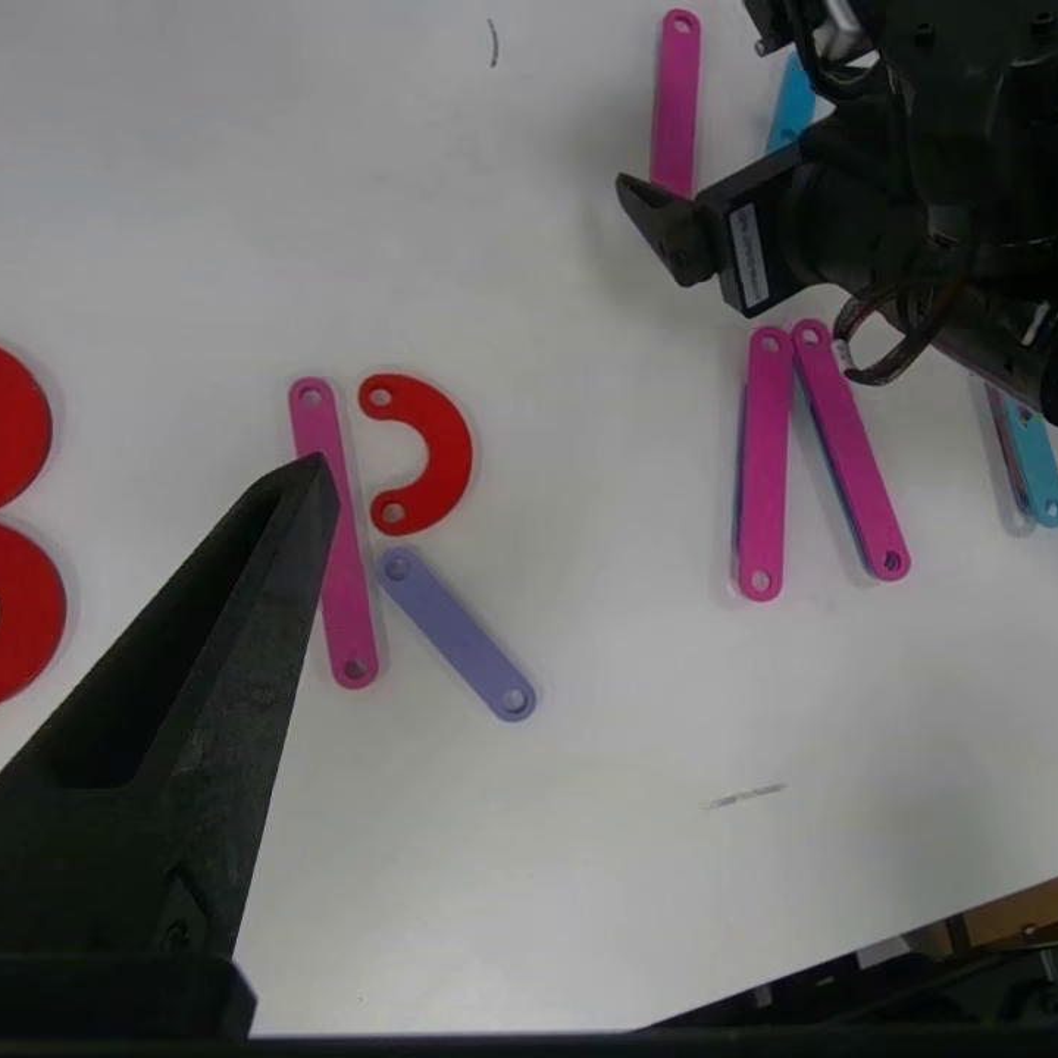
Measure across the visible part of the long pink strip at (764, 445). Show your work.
Actual span ≈ 13.2 cm
Opposite edges: (757, 600), (770, 327)
Span in pixels = sqrt((770 - 757)^2 + (600 - 327)^2) = 273 px
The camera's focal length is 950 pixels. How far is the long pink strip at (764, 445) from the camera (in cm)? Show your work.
Depth = focal length * actual span / span in pixels = 950 * 13.2 / 273 = 45.9 cm
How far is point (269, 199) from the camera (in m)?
0.410
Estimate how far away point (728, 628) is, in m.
0.419
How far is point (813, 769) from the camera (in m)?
0.414
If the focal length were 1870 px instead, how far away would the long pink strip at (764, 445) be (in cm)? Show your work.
Depth = focal length * actual span / span in pixels = 1870 * 13.2 / 273 = 90.4 cm
